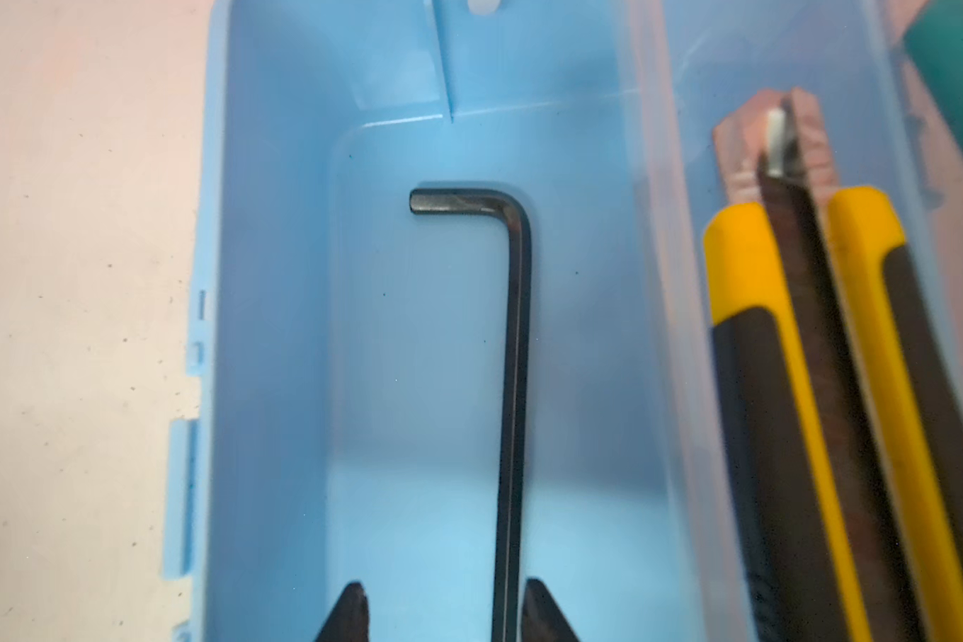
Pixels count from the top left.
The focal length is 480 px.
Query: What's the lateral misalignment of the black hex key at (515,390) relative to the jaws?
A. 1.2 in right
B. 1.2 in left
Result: A. 1.2 in right
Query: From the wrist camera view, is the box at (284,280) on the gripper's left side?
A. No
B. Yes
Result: B. Yes
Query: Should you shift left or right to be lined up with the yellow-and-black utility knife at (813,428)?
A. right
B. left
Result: A. right
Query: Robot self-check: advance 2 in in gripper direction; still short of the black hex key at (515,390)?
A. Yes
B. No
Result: A. Yes
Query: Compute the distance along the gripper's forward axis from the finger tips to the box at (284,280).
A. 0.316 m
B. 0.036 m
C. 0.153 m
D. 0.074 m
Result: D. 0.074 m
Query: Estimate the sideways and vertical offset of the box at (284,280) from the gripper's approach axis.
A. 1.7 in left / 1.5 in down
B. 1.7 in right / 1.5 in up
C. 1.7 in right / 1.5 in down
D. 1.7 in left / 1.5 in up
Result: D. 1.7 in left / 1.5 in up
